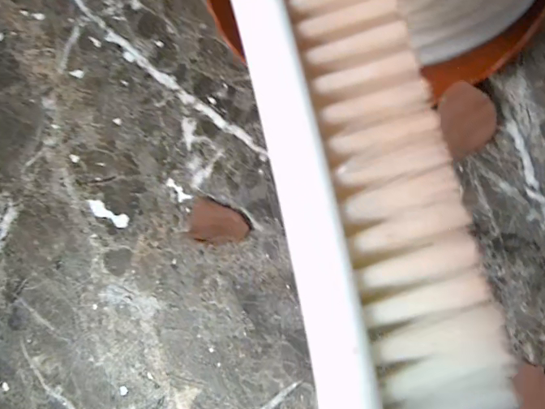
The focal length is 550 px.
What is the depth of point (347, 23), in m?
0.10
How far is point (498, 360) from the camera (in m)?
0.08
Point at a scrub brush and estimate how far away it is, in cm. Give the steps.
Location: (401, 318)
Edges: (302, 313), (489, 286)
Span in the image = √((489 - 302)² + (313 - 286)²) = 189 px
Physical span ≈ 3.0 cm
Depth = focal length · physical span / span in the image = 550 · 3.0 / 189 = 8.7 cm
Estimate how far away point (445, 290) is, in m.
0.09
